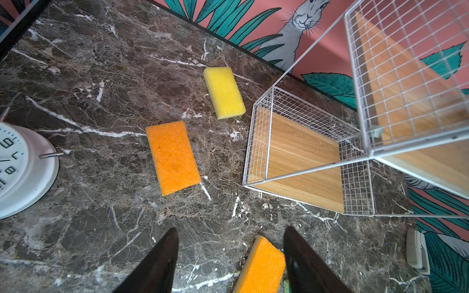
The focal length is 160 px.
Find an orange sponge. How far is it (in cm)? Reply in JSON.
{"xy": [178, 174], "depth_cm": 28.8}
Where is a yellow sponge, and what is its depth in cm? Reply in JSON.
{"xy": [227, 100], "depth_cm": 37.4}
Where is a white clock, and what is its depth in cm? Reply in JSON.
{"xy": [36, 179], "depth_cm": 21.1}
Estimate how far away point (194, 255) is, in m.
0.278
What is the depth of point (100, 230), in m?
0.242
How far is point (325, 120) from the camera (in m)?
0.526
